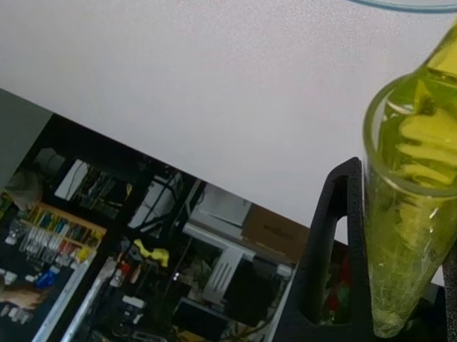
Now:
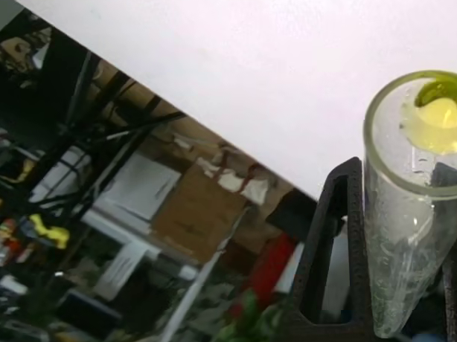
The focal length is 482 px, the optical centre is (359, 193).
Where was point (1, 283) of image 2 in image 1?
[123, 300]
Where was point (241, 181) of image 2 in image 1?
hidden
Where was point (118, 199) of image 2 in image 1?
[210, 210]
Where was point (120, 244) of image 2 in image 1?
[219, 251]
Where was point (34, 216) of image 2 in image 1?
[137, 241]
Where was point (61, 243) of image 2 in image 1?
[164, 262]
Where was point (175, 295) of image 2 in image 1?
[278, 289]
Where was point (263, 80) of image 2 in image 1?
[270, 163]
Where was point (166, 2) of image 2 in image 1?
[154, 104]
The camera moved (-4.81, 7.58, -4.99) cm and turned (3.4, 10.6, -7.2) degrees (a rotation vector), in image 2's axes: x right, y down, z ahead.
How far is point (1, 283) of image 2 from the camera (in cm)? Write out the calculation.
In image 1: (123, 300)
Lens distortion: too large to triangulate
Depth ≈ 207.0 cm
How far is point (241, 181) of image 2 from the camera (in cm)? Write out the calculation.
In image 1: hidden, so can't triangulate
Depth ≈ 237.4 cm
